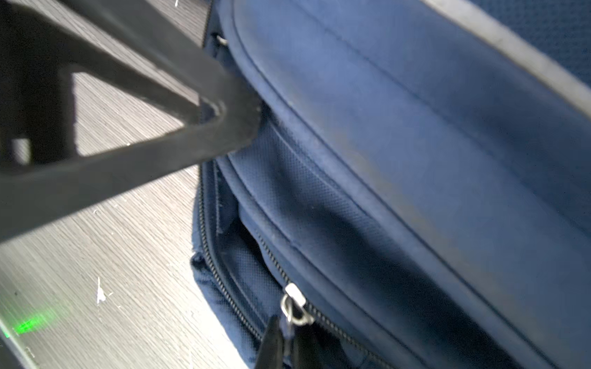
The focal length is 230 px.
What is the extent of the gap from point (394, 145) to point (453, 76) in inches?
0.86

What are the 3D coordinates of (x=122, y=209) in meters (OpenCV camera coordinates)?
(-0.149, 0.020, 0.198)

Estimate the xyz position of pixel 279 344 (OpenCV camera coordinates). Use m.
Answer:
(-0.005, 0.048, 0.073)

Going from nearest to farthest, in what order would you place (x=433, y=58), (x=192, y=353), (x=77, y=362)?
(x=433, y=58)
(x=192, y=353)
(x=77, y=362)

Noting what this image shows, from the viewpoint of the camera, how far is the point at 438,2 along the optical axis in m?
0.06

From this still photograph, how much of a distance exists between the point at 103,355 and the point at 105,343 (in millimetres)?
11

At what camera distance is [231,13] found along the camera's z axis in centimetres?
7.3

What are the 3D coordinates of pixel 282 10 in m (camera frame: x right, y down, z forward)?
(-0.004, -0.050, 0.074)

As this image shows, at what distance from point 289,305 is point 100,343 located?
0.22 metres

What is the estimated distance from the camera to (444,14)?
63 mm

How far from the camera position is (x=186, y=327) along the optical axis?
18.1 cm

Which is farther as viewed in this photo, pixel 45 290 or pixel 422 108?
pixel 45 290

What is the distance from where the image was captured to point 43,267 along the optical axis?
0.705 feet

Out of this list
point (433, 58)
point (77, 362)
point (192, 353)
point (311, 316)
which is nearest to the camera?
point (433, 58)

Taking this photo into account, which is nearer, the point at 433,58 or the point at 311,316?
the point at 433,58

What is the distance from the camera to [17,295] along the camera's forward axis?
8.71 inches

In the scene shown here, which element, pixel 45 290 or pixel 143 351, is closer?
pixel 143 351

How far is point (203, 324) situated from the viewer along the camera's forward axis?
0.18 metres

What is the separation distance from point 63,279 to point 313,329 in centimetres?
25.4

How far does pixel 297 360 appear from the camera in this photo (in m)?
0.07

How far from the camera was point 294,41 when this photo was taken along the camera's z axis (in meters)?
0.07

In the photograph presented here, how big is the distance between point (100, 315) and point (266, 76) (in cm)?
25.1

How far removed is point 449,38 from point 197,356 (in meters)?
0.23
